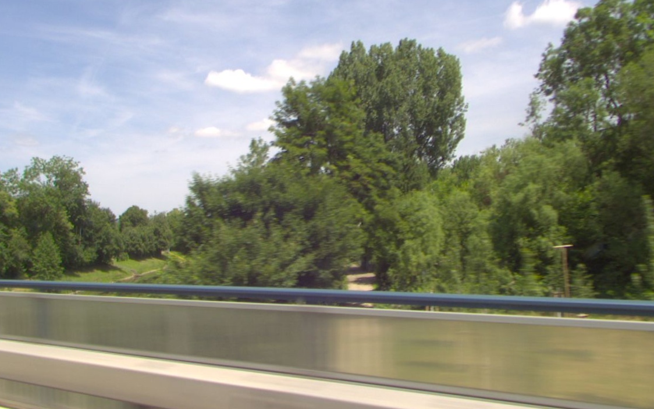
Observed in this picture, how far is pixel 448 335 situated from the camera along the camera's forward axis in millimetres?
33232

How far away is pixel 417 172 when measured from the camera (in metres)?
66.9

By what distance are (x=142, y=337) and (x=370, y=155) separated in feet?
133

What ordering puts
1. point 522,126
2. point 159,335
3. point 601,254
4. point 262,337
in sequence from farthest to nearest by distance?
point 522,126, point 601,254, point 262,337, point 159,335

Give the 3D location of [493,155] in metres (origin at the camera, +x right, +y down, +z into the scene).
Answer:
(14.28, -4.03, 51.12)

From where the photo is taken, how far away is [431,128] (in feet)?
267

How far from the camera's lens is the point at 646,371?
2338 centimetres

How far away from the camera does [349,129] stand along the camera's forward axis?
1642 inches

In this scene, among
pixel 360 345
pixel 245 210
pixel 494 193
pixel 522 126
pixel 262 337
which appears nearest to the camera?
pixel 262 337

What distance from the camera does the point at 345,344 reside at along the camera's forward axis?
110 feet

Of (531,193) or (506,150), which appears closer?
(531,193)

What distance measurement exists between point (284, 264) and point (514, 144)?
3130 centimetres

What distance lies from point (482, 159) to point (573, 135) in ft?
26.5

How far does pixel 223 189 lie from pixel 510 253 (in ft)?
77.2

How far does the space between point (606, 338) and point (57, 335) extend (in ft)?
100.0

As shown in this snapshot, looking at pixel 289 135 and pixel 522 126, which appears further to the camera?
pixel 522 126

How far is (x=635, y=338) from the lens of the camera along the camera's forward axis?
2905cm

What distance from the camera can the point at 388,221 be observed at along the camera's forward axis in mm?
40653

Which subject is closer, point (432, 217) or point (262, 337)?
point (262, 337)

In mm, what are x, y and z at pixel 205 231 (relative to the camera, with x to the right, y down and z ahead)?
(-5527, 1176, 25550)

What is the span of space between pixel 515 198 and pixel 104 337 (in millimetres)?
38923

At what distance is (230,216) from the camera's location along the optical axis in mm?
26358

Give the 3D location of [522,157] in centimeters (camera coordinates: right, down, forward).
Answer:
(1554, -355, 4754)
